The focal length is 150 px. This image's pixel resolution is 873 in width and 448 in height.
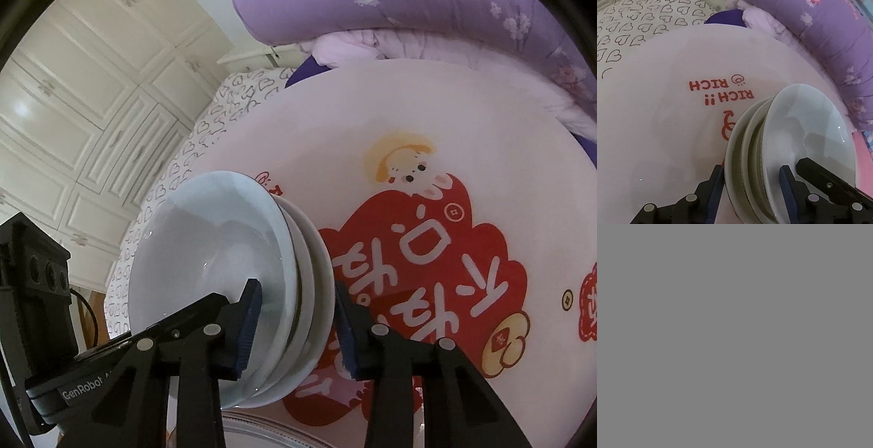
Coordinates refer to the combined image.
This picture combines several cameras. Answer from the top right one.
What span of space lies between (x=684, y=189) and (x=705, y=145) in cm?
4.8

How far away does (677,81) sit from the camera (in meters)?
0.160

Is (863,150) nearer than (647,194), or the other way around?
(647,194)

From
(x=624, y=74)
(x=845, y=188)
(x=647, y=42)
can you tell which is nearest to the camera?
(x=845, y=188)

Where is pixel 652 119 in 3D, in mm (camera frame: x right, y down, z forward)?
(-79, 5, 134)

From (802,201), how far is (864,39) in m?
0.578

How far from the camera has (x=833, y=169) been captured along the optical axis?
0.436 ft

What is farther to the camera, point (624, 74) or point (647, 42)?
point (647, 42)

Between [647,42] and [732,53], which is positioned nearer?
[647,42]

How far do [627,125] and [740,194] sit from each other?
118 millimetres

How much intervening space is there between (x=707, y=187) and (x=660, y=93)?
0.359 ft

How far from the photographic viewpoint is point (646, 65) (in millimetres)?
148

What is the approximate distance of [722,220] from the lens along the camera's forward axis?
122 mm

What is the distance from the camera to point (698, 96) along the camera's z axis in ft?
0.542

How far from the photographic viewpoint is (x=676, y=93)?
155 mm

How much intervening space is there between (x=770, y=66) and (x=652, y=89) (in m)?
0.187

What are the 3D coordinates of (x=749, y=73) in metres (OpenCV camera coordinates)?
(0.020, -0.056, 0.216)

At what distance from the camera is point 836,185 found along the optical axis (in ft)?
0.310

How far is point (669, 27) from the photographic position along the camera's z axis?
0.662m

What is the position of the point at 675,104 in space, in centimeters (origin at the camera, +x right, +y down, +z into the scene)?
(-6.1, -0.9, 15.0)

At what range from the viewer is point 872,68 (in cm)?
36.0

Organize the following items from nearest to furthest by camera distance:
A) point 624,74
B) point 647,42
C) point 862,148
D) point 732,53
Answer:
point 624,74 < point 647,42 < point 732,53 < point 862,148

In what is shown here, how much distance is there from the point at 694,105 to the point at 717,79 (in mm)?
46
